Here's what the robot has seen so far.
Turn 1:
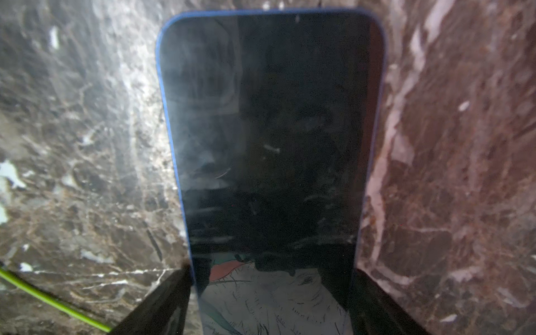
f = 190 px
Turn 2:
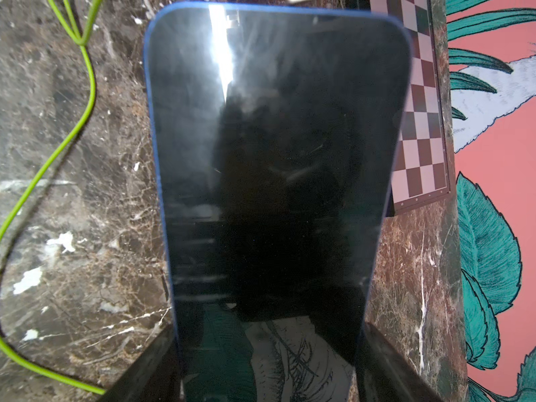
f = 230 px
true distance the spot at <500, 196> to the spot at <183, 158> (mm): 528
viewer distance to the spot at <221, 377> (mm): 86
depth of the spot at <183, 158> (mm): 64
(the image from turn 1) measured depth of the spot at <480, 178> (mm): 77
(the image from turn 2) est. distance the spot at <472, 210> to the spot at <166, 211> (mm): 535
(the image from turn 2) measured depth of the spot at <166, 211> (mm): 69
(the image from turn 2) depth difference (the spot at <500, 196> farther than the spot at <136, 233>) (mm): 236
